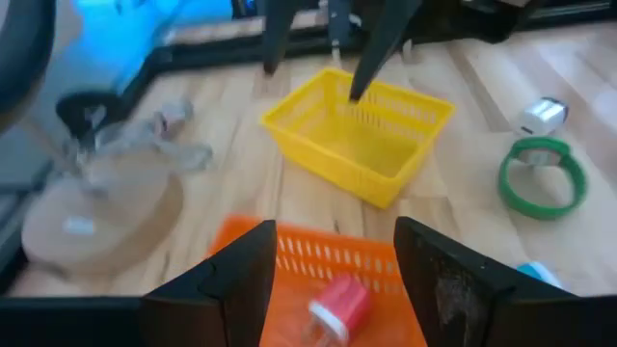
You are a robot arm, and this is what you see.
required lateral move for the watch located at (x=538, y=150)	right
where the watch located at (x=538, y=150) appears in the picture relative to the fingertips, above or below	above
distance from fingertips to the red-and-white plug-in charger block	4.5 inches
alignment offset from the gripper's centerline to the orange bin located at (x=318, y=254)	left 0.2 inches, then down 3.0 inches
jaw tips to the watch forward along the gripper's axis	6.4 inches
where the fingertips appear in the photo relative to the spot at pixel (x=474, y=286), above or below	above
